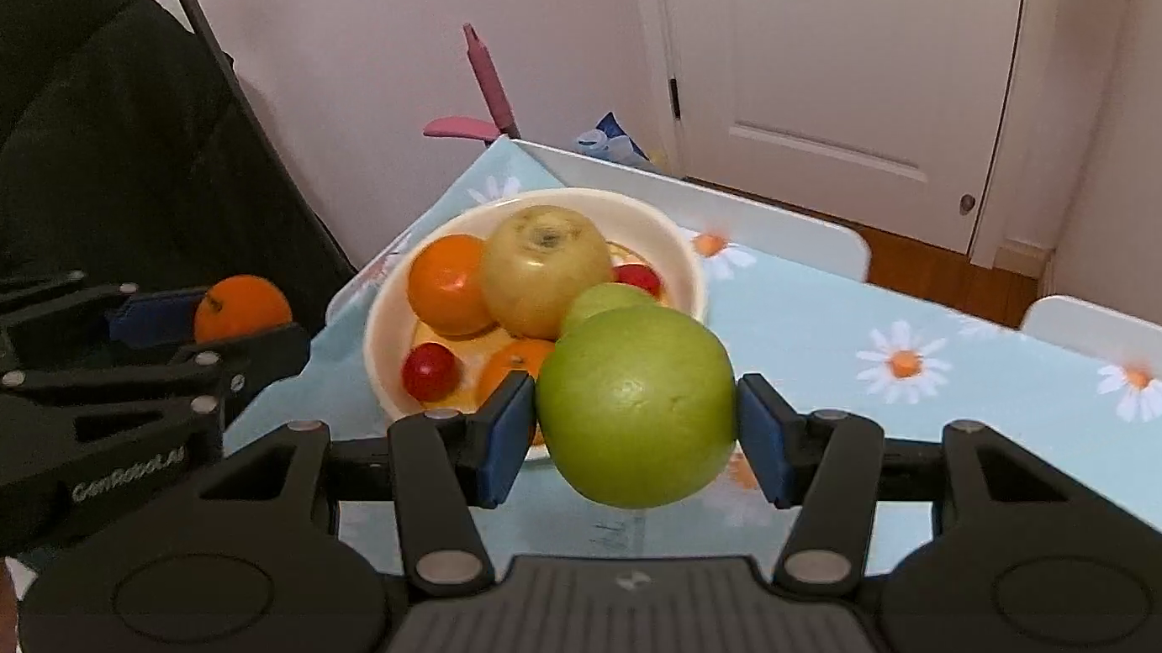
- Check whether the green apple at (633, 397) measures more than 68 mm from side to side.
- no
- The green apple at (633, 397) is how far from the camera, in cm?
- 11.9 cm
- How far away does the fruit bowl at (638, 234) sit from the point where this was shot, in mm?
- 393 mm
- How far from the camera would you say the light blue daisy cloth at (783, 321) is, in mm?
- 354 mm
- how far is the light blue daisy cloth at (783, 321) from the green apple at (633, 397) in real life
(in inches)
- 9.9 in
